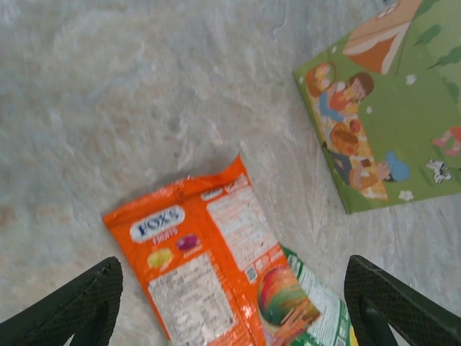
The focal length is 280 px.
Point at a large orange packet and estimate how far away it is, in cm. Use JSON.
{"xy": [199, 244], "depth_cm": 22.1}
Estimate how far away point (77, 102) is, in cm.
22.5
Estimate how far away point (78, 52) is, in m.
0.24
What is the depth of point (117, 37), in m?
0.26
